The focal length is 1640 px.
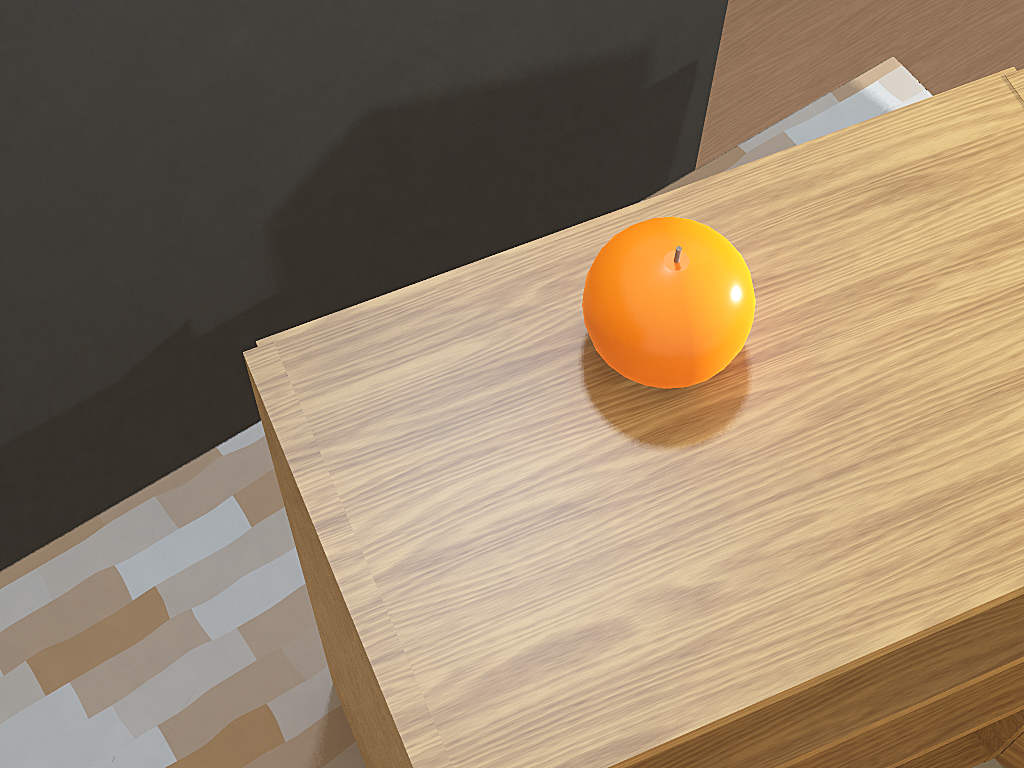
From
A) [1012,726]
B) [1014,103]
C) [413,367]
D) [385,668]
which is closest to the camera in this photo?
[385,668]

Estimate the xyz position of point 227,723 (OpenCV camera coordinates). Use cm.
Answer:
(-21.2, 25.3, 121.7)

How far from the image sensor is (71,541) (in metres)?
1.283

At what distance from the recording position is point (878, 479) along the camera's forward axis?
748mm

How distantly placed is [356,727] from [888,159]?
0.532 metres

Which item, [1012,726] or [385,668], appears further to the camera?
[1012,726]

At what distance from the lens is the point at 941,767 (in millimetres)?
1194

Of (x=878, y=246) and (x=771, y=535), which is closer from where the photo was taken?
(x=771, y=535)

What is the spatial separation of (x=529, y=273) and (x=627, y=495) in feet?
0.411

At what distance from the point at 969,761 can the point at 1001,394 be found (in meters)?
0.517

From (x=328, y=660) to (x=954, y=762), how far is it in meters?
0.462

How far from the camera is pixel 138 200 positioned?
1405 mm

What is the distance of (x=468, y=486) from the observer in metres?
0.743

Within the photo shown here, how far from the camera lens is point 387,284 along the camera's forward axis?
1781 millimetres

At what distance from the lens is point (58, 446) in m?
1.637

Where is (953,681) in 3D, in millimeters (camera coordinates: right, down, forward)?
(237, 160, 878)

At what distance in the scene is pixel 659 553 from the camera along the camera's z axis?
2.393 ft

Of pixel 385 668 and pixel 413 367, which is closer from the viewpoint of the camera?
pixel 385 668

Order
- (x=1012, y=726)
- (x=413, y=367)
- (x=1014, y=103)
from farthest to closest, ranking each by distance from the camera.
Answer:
(x=1012, y=726) → (x=1014, y=103) → (x=413, y=367)

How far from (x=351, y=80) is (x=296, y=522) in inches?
26.62

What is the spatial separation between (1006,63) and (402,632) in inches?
79.22

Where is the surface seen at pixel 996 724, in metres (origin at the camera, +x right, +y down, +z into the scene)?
(0.345, 0.243, 1.165)

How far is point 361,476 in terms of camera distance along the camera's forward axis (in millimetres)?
745
